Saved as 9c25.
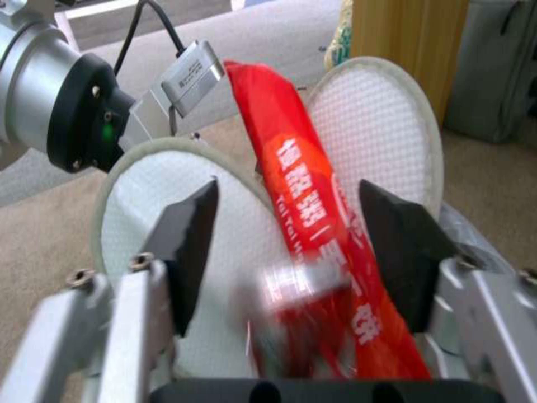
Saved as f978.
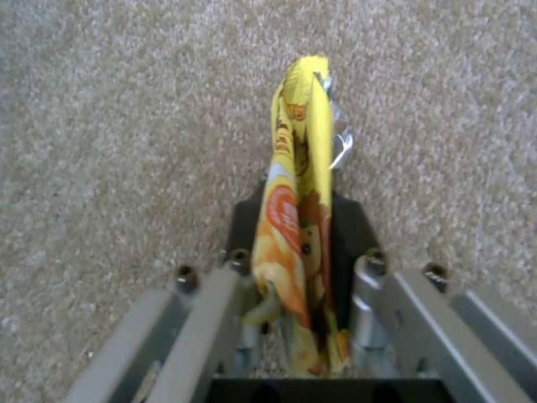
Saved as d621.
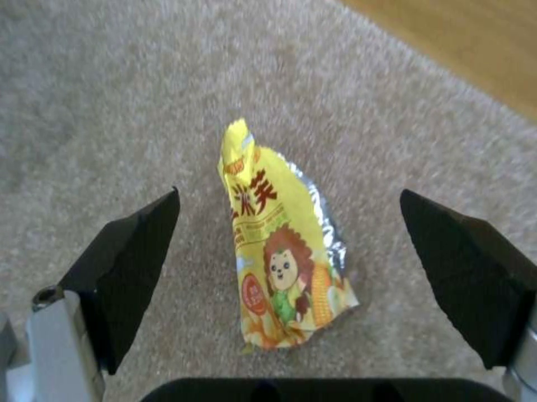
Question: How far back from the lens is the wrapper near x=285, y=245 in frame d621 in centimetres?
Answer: around 16.5 centimeters

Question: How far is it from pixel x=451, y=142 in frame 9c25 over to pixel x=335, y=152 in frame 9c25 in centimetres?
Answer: around 87.9 centimeters

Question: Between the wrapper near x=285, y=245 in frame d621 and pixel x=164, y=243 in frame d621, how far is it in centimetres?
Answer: around 7.7 centimeters

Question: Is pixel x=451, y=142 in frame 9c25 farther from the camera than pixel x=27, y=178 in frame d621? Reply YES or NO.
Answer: YES

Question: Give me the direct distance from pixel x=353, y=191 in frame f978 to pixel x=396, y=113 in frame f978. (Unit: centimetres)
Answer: around 4.2 centimeters

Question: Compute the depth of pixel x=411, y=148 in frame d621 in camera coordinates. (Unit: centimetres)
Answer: around 21.3 centimeters

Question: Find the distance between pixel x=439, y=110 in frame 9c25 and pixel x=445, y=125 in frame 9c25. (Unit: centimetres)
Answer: around 7.2 centimeters

